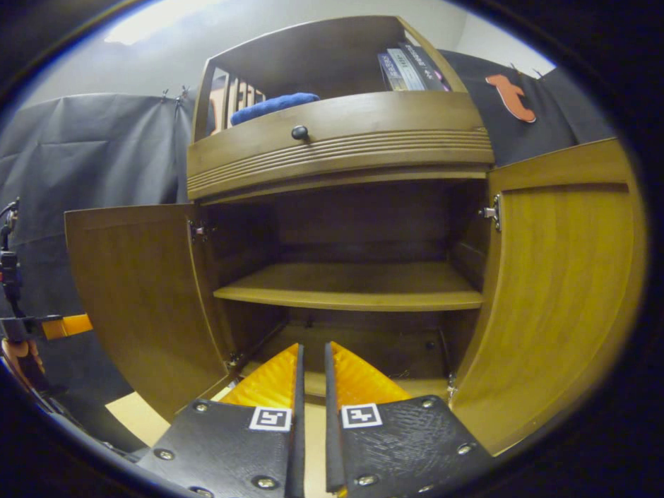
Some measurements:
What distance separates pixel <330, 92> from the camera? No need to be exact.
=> approx. 61cm
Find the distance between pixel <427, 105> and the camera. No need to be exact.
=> approx. 24cm
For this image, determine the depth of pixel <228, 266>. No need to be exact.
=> approx. 49cm
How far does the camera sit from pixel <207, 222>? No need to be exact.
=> approx. 42cm
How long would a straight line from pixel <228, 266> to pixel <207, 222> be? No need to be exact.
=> approx. 13cm
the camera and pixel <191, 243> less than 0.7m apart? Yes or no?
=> yes
